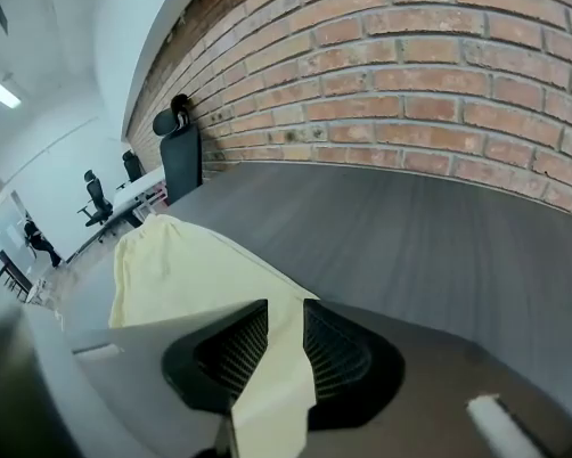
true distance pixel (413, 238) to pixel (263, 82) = 21.3 inches
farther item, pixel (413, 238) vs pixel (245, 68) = pixel (245, 68)
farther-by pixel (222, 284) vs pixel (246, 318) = 5.9 inches
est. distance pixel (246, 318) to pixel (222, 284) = 6.6 inches
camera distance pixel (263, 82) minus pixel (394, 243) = 7.1 inches
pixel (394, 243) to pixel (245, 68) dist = 23.9 inches
